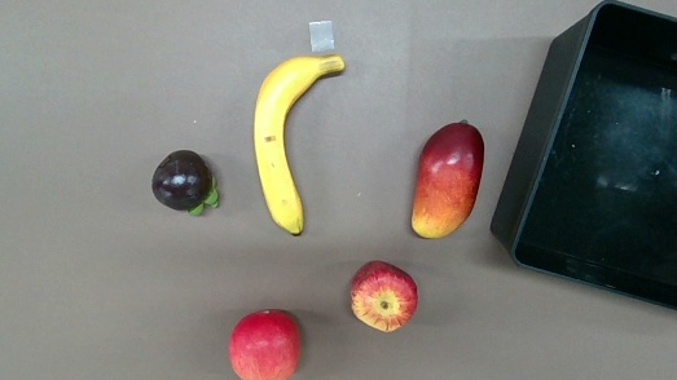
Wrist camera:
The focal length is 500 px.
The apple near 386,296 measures 7.0 centimetres across.
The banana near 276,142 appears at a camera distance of 50.2 centimetres.
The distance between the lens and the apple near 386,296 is 49.7 centimetres.
